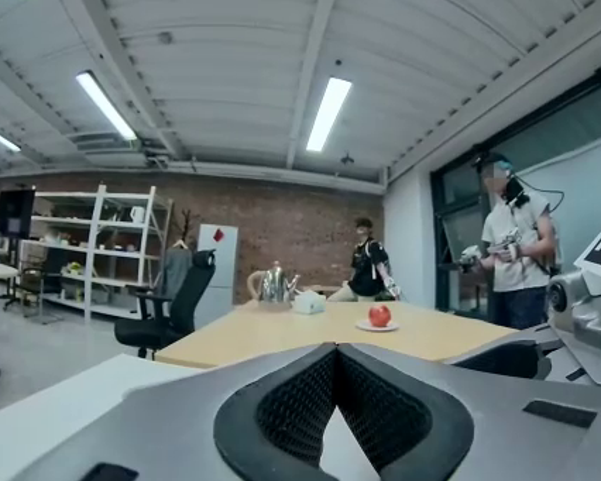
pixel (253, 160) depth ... 3.8 m.
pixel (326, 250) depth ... 3.7 m.
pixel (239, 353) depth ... 0.4 m.
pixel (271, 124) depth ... 2.7 m.
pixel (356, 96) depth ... 2.1 m.
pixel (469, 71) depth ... 1.3 m.
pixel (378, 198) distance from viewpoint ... 4.0 m.
